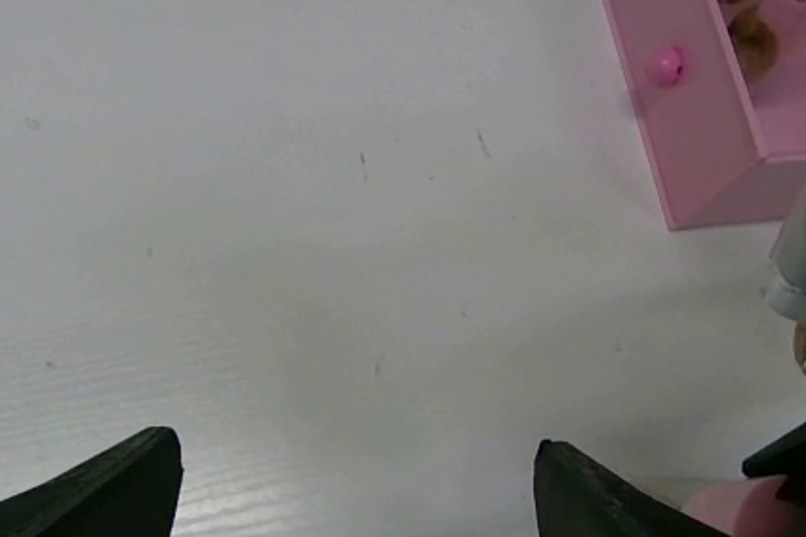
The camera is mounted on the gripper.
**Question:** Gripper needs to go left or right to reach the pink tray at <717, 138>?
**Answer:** right

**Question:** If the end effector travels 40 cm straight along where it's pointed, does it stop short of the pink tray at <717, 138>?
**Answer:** no

